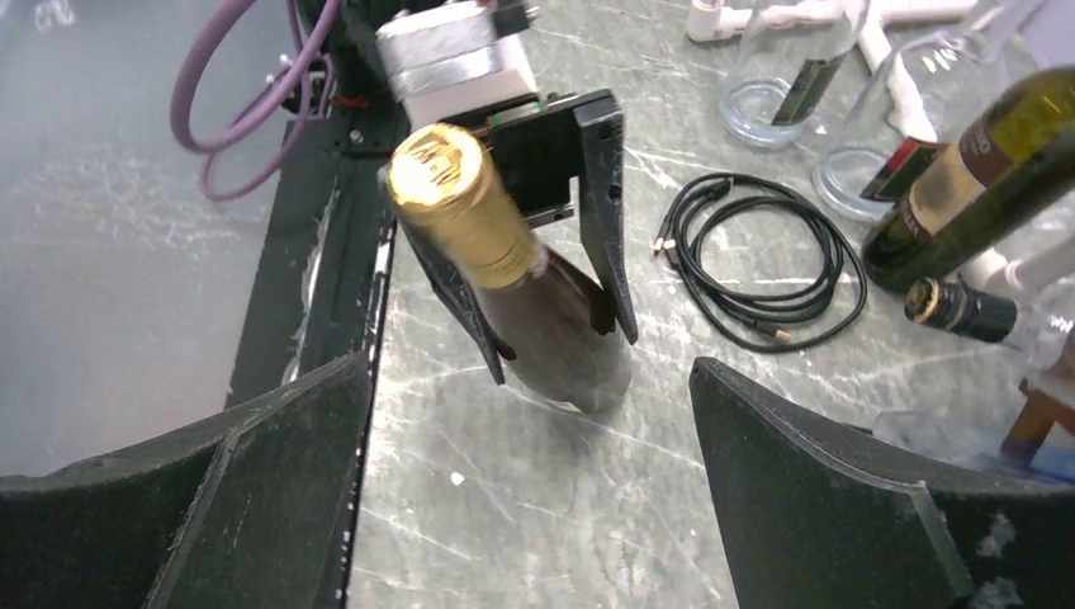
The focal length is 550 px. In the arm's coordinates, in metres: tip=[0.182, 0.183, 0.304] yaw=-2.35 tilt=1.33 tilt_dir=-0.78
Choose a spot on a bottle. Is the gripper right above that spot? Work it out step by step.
Bottle: at (998, 176)
Where the gripper would land: (538, 500)
Offset right in the picture: about 0.302 m
Offset up in the picture: about 0.186 m
Picture right, in the arm's axes = (cos(yaw), sin(yaw)) = (cos(-2.35), sin(-2.35)) = (-0.703, -0.711)
Picture up, in the arm's axes = (-sin(yaw), cos(yaw)) = (0.711, -0.703)
Move = offset right * picture right + offset up * picture up = 0.302 * (-0.703, -0.711) + 0.186 * (0.711, -0.703) = (-0.080, -0.345) m
Goal = tip + move = (0.182, 0.183) + (-0.080, -0.345) = (0.102, -0.162) m
Length of the move = sqrt((-0.080)^2 + (-0.345)^2) = 0.354 m
Lined up (within 0.02 m)? 0.354 >= 0.02, so no
